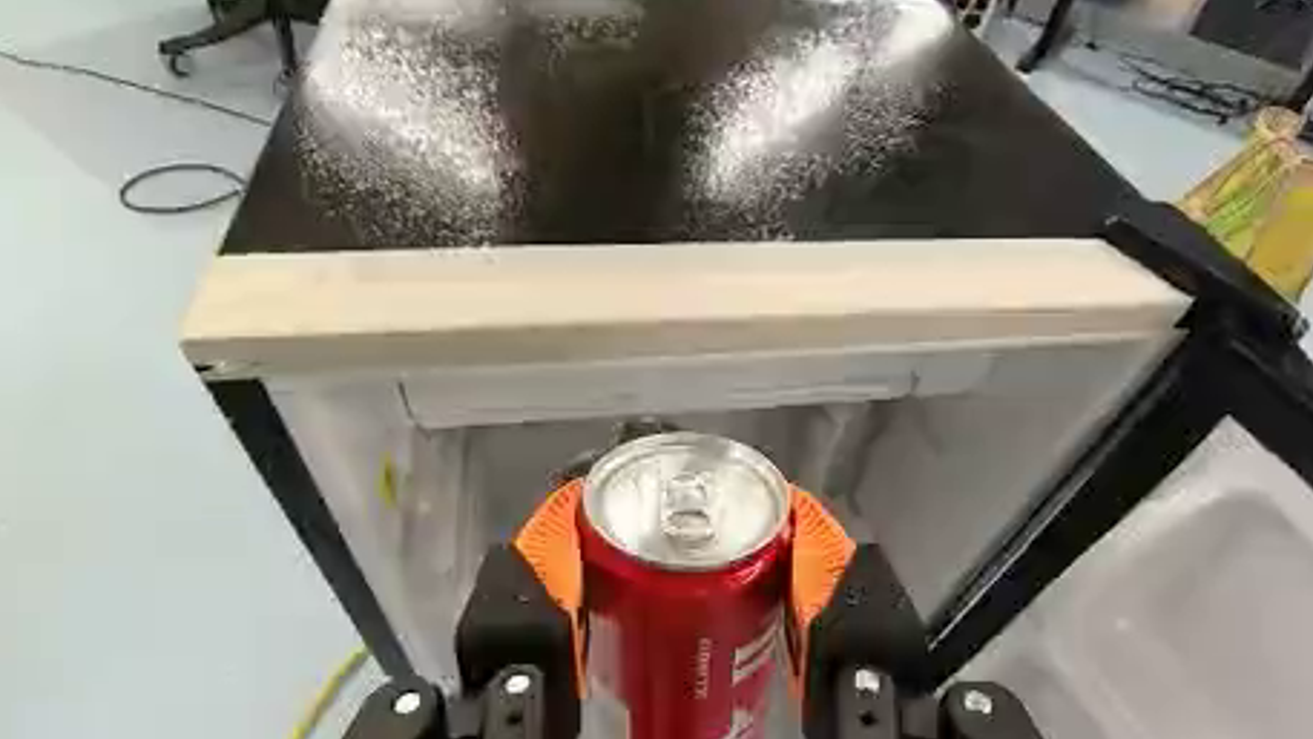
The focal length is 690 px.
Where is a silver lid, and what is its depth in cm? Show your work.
Location: (690, 504)
Edges: (584, 501), (788, 501)
Span in pixels = 788 - 584 = 204 px
Real span ≈ 5.3 cm
Depth = focal length × real span / span in pixels = 690 × 5.3 / 204 = 17.9 cm
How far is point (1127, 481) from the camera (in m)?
0.38
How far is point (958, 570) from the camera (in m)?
0.54
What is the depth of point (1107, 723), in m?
0.37
